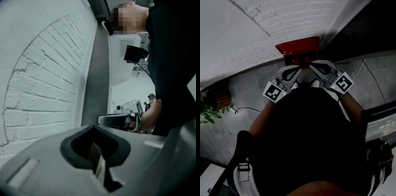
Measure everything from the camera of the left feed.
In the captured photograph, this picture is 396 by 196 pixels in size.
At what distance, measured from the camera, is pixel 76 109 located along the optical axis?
421 millimetres

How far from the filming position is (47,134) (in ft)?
0.644

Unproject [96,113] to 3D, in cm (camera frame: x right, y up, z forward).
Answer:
(-0.6, -11.7, 42.9)

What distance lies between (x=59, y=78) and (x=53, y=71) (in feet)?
0.175

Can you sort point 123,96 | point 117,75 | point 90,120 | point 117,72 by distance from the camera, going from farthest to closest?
point 123,96 > point 117,75 > point 117,72 > point 90,120

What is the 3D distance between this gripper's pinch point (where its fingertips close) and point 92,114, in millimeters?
336

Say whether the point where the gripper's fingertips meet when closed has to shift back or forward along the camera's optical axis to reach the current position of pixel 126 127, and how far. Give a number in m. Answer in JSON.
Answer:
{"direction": "forward", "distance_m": 0.066}

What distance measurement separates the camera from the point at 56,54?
0.211m

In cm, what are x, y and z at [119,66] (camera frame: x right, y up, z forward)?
(84.3, 121.7, 203.7)

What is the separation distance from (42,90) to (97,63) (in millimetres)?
498

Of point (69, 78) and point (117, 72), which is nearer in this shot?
point (69, 78)

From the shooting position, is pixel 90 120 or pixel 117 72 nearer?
pixel 90 120

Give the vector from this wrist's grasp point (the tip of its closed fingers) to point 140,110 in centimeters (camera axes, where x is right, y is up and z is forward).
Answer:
(16.3, 0.8, 7.8)

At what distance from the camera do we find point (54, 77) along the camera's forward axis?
0.759ft

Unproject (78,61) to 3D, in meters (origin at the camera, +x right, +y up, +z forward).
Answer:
(-0.150, 0.295, 0.397)

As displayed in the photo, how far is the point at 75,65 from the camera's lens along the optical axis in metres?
0.370

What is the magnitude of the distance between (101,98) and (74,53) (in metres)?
0.404

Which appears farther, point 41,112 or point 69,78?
point 69,78

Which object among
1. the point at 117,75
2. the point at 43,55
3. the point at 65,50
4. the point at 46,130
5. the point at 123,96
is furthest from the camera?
the point at 123,96

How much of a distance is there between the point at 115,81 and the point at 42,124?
3575 millimetres

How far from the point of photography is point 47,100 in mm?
205

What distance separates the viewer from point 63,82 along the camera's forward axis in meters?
0.286

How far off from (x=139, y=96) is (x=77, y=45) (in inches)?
134.89

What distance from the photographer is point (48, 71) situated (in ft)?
0.627

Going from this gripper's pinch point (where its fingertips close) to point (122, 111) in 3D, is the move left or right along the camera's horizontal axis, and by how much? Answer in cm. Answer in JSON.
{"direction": "right", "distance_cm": 10.1}

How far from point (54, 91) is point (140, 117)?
0.379 m

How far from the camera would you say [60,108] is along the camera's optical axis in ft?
0.942
